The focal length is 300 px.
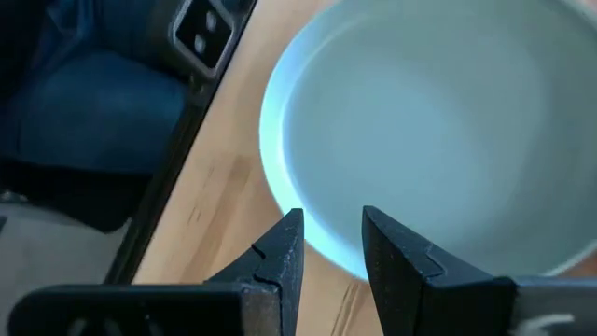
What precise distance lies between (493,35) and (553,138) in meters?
0.071

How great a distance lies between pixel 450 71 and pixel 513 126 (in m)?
0.048

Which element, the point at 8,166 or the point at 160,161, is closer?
the point at 160,161

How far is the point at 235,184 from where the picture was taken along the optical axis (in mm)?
199

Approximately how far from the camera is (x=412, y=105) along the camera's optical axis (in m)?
0.183

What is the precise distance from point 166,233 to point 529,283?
0.680 ft

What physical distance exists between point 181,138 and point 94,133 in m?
0.396

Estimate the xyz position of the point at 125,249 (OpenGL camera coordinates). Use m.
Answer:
(-0.124, -0.056, -0.208)

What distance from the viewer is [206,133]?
0.217m

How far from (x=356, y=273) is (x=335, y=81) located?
121 millimetres

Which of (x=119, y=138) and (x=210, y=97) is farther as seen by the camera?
(x=119, y=138)

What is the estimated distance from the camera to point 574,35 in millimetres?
163

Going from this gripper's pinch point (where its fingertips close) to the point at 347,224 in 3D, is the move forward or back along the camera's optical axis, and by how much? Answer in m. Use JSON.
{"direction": "forward", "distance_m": 0.063}

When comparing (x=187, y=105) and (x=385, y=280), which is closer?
(x=385, y=280)

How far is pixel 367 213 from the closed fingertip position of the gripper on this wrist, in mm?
16

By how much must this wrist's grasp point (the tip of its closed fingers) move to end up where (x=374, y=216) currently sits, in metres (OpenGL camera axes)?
(0.011, 0.004, 0.014)

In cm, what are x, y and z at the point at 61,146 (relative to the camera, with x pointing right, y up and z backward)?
(-42.2, 4.0, -51.9)

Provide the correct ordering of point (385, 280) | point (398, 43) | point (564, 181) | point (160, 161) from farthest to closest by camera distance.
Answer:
point (160, 161), point (398, 43), point (564, 181), point (385, 280)

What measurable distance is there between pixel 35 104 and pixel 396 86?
23.10 inches

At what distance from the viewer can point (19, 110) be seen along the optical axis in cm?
49.2

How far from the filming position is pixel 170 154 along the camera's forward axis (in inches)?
8.67

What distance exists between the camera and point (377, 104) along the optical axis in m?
0.189

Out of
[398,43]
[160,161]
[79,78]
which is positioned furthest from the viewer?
[79,78]

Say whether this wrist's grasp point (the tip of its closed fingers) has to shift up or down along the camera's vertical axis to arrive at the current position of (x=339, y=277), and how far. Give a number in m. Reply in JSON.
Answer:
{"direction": "down", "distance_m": 0.041}

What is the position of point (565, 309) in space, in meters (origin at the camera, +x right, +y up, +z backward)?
(0.031, -0.016, -0.035)

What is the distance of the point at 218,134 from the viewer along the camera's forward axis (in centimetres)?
21.4

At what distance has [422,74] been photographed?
187 mm
